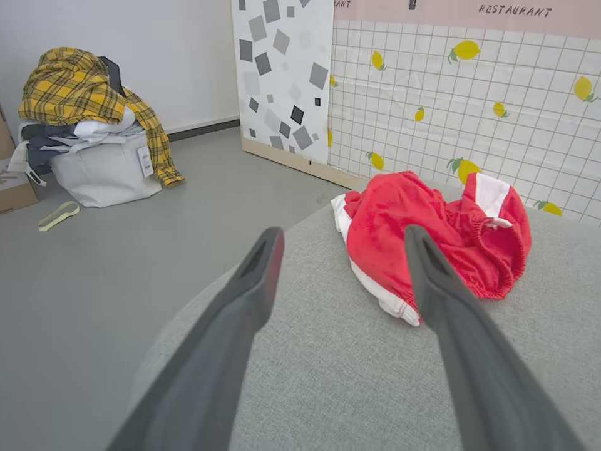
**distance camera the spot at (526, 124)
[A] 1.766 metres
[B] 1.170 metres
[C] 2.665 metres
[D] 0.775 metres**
D

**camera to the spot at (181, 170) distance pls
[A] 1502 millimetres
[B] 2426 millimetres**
A

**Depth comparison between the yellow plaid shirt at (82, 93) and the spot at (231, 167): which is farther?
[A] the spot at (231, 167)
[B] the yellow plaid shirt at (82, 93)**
A

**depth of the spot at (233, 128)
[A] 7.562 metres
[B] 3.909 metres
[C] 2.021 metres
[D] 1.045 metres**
C

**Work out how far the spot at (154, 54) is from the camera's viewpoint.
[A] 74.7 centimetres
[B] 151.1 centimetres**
B

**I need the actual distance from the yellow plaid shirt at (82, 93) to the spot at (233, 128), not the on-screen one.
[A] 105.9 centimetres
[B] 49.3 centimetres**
A

